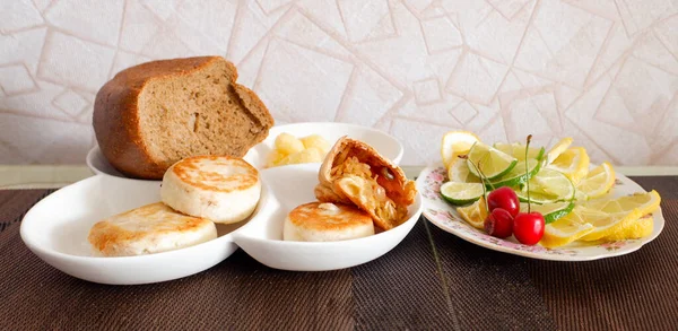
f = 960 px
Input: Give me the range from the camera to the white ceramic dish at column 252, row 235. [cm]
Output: 65.9 cm
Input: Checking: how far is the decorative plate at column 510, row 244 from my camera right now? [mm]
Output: 676 mm
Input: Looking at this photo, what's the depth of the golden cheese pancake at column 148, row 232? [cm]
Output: 62.1 cm
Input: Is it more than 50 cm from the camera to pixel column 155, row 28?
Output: yes
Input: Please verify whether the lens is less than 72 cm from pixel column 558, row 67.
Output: no
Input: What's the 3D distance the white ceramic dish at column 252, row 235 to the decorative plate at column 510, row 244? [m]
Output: 0.181 m
